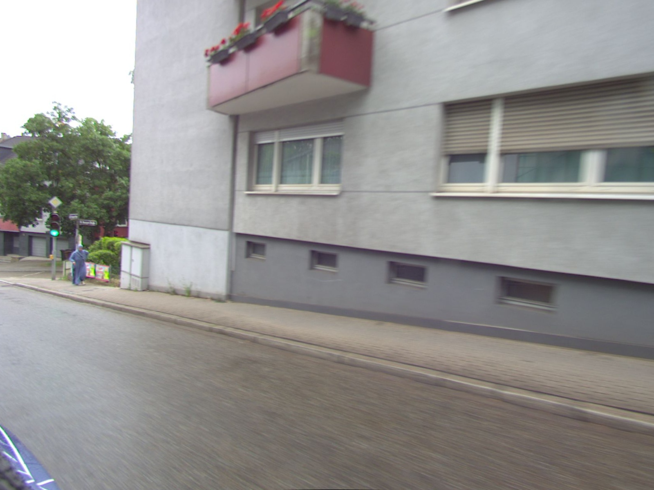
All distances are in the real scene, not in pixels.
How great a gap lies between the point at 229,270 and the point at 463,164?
6199 mm

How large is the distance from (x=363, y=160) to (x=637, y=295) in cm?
447

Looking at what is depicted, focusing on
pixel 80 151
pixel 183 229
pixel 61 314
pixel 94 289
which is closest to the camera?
pixel 61 314

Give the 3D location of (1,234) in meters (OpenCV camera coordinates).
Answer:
(-31.99, -1.00, 40.77)

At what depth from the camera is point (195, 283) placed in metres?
11.2

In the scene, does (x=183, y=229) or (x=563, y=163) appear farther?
(x=183, y=229)

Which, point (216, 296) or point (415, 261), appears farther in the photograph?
point (216, 296)

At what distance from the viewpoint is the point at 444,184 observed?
647cm

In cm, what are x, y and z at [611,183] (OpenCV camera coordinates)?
(356, -75, 502)

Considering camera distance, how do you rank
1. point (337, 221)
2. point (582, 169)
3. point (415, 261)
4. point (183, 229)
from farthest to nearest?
point (183, 229), point (337, 221), point (415, 261), point (582, 169)

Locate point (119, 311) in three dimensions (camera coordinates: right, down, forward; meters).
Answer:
(-5.07, 1.58, 10.06)

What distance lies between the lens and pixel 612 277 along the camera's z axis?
4.89 m

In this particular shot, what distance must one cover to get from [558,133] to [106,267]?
52.8ft

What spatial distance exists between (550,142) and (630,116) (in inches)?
34.8

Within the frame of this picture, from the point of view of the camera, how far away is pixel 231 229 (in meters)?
10.1

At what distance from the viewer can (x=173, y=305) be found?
9.97 m

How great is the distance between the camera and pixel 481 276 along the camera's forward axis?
599cm

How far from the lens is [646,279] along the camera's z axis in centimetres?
470

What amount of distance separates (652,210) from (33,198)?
35743mm

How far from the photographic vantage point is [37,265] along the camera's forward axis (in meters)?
35.6

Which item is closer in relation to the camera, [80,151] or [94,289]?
[94,289]

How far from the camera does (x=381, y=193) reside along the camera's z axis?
7098 mm

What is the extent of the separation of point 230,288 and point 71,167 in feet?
93.9
